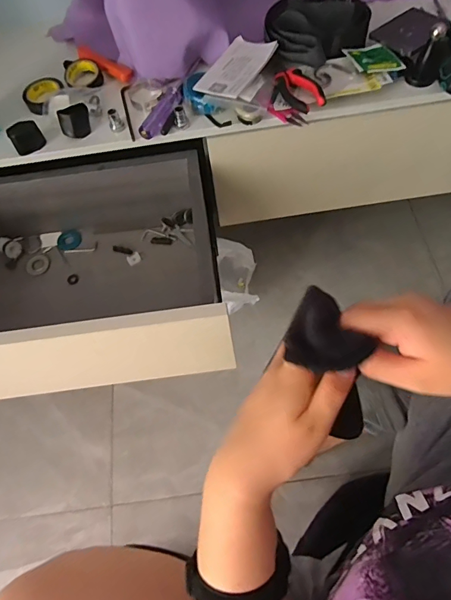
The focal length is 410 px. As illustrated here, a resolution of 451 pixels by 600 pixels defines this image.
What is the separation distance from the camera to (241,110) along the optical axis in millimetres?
571

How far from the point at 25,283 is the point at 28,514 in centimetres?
46.2

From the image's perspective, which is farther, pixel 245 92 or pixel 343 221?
pixel 343 221

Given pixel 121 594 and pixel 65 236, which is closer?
pixel 121 594

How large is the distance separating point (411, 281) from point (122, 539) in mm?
842

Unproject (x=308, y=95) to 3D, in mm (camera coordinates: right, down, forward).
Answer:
(121, -298, 589)

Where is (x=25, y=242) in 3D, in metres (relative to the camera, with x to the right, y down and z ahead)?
(-0.373, -0.108, 0.756)

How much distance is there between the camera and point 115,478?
2.680 ft

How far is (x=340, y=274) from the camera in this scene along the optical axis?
954mm

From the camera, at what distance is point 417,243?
974mm

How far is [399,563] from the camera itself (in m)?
0.242

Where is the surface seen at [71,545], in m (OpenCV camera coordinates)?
(-0.286, 0.457, 0.755)

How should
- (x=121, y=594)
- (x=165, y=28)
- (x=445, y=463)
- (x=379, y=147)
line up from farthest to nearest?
(x=379, y=147) → (x=165, y=28) → (x=445, y=463) → (x=121, y=594)

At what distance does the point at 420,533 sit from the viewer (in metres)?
0.250

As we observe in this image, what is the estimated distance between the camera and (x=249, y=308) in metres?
0.983

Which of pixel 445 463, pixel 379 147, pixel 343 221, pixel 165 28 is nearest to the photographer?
pixel 445 463

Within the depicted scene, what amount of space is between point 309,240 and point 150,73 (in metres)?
0.543

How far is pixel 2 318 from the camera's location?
27.20 inches

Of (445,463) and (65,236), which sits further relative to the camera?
(65,236)

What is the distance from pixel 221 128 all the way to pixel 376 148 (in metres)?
0.323

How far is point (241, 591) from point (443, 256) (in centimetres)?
94.0

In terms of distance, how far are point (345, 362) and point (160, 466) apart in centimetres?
69.6

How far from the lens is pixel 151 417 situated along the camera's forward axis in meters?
0.880
